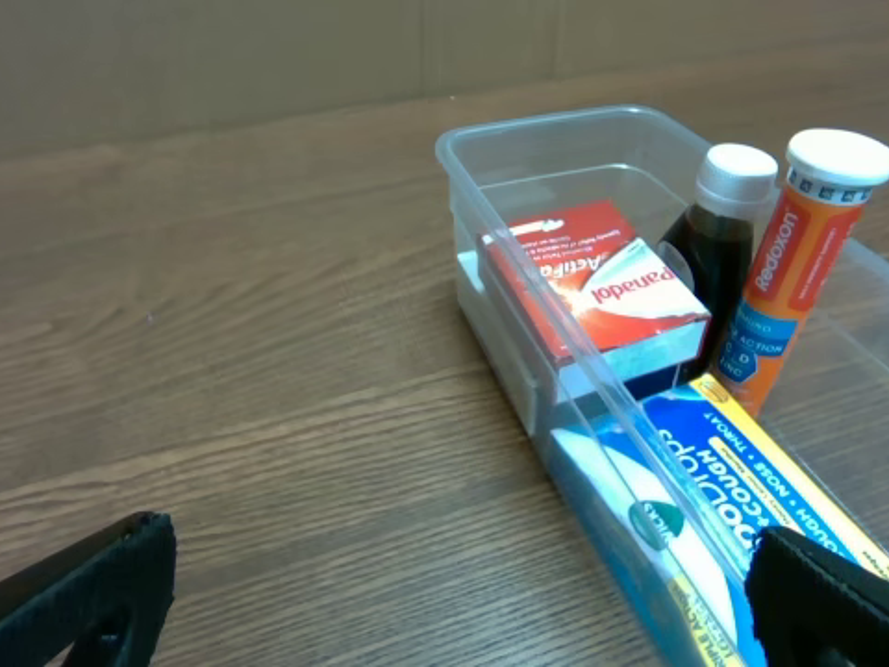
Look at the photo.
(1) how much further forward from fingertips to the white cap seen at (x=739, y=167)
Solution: Roughly 18.2 centimetres.
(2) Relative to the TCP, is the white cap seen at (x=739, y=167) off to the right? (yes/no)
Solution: Yes.
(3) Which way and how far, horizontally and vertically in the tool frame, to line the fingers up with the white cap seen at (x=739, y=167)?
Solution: 11.6 centimetres right and 2.6 centimetres up.
